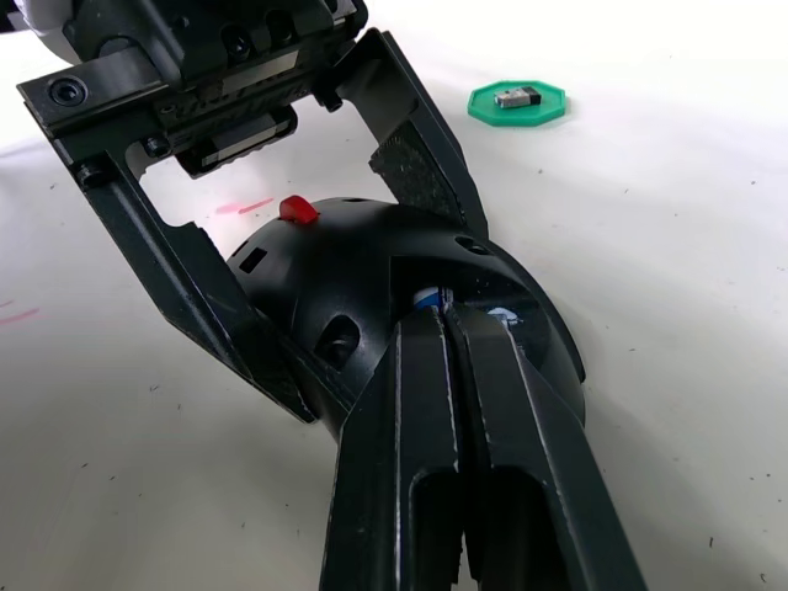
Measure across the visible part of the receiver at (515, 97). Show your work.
Physical size ≈ 2.0 cm
Opposite edges: (497, 101), (538, 94)
Apparent size = sqrt((538 - 497)^2 + (101 - 94)^2) = 42 px
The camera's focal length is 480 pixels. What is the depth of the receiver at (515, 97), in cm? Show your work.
Depth = focal length * physical size / apparent size = 480 * 2.0 / 42 = 22.9 cm
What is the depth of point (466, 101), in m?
0.241
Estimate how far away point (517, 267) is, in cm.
12.4
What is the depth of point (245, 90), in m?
0.116
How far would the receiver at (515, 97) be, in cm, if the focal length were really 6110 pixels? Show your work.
Depth = focal length * physical size / apparent size = 6110 * 2.0 / 42 = 291.0 cm
